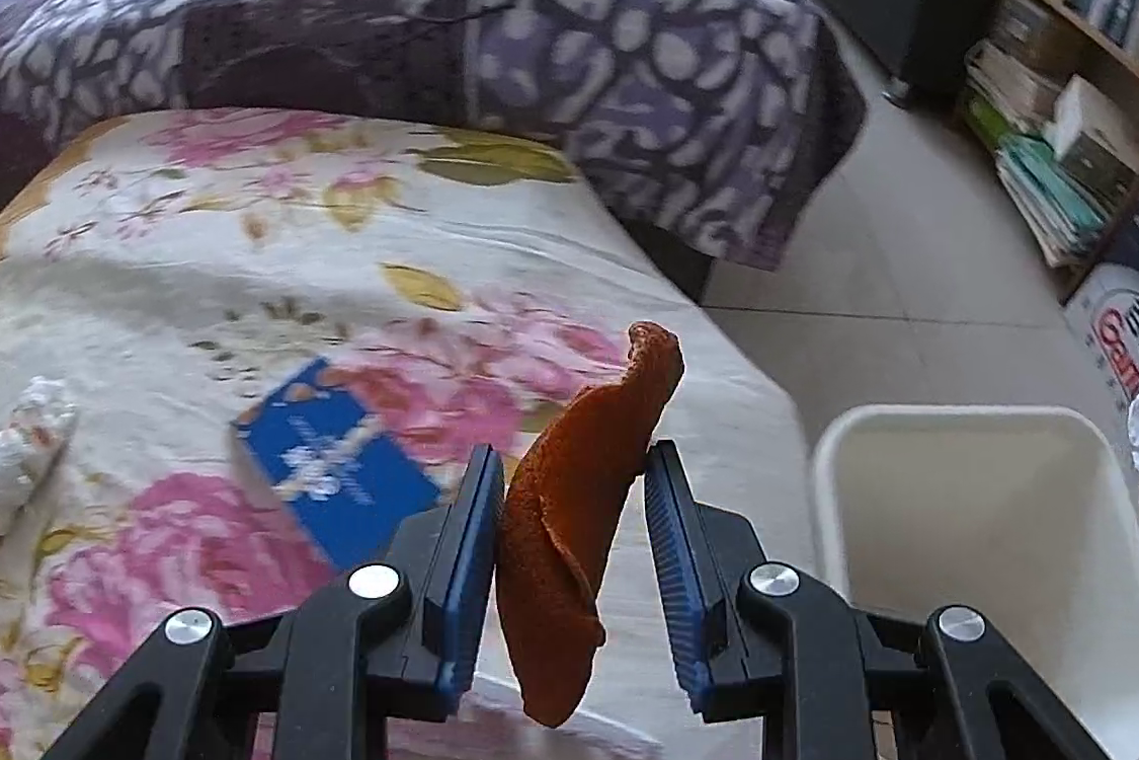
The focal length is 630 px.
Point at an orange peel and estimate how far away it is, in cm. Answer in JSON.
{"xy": [578, 533], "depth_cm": 10.5}
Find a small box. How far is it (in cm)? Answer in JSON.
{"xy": [330, 462], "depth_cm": 23.6}
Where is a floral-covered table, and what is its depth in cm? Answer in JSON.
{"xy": [183, 270], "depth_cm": 31.0}
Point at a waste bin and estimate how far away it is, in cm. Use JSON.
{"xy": [982, 553], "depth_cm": 37.0}
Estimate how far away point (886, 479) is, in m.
0.313
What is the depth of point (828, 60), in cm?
49.0
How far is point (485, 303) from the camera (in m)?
0.321
